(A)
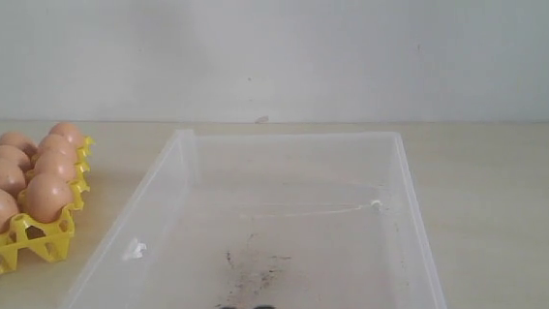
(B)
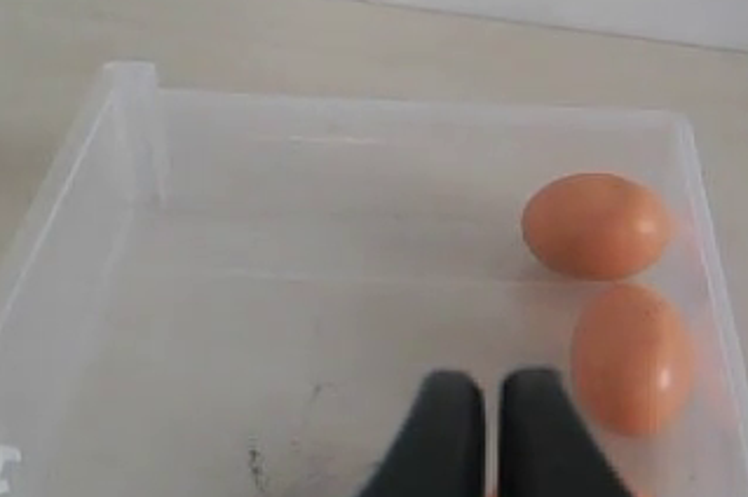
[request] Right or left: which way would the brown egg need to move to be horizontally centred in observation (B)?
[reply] left
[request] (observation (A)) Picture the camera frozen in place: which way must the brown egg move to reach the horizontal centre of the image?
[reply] right
